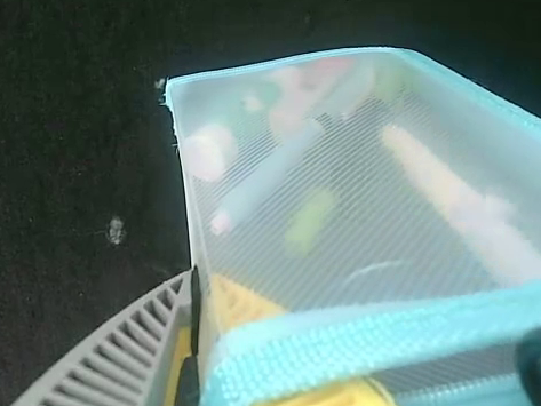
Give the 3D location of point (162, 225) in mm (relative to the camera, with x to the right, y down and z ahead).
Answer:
(-59, 13, 284)

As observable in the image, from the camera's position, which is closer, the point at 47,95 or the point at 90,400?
the point at 90,400

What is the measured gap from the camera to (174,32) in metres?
0.28

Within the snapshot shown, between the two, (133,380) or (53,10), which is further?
(53,10)

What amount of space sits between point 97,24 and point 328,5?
12.5 centimetres

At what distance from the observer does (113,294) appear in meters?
0.28

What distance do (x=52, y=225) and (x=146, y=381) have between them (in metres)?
0.22

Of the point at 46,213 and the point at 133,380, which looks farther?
the point at 46,213

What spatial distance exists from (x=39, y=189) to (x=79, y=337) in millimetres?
85

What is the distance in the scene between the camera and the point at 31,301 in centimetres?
28.4

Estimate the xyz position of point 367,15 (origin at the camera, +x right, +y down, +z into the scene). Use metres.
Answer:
(0.053, -0.102, 0.288)

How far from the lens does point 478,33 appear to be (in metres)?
0.29

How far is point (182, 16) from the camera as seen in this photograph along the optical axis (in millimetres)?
282

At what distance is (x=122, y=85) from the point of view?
0.28m

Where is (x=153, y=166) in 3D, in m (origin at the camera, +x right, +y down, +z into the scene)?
(-0.064, -0.020, 0.283)

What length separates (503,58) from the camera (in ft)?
0.97

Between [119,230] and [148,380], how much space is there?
204 millimetres

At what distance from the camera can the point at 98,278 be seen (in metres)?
0.28

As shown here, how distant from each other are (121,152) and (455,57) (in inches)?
7.50

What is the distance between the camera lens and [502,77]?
0.29 metres

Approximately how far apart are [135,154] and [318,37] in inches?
4.66
